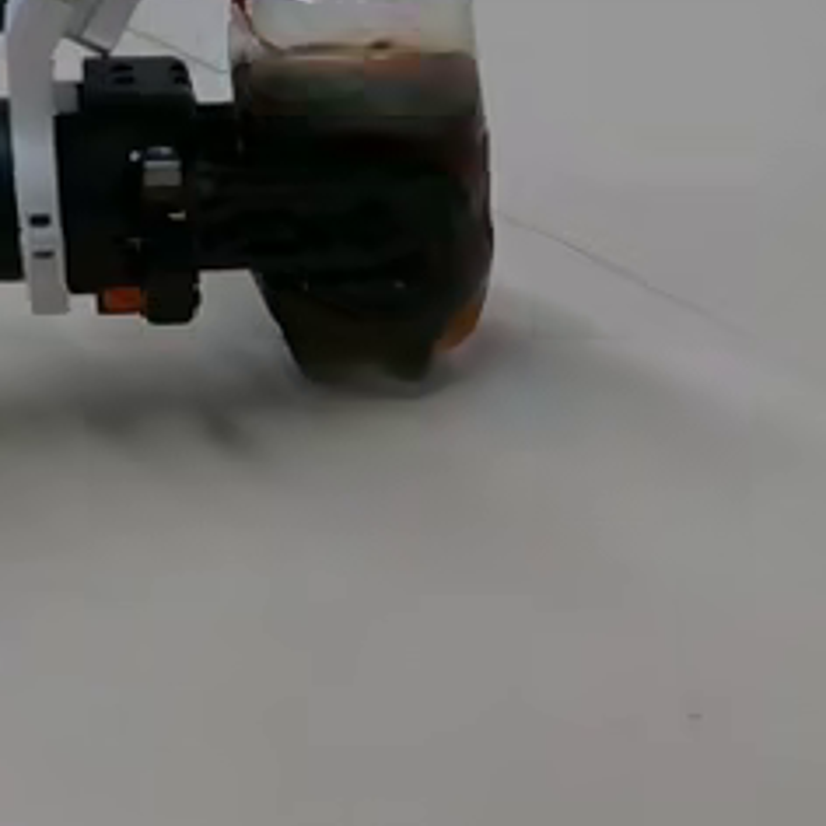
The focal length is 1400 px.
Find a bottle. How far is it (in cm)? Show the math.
Pixel: (351, 1)
Endpoints: (232, 82), (472, 56)
Size in the image = sqrt((472 - 232)**2 + (82 - 56)**2) = 241 px
True size ~ 6.5 cm
Distance = focal length * true size / size in the image = 1400 * 6.5 / 241 = 37.8 cm
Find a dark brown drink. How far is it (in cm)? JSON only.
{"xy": [365, 106], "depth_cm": 37.0}
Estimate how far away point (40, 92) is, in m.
0.356
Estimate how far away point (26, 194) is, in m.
0.363
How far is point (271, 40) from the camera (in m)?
0.371
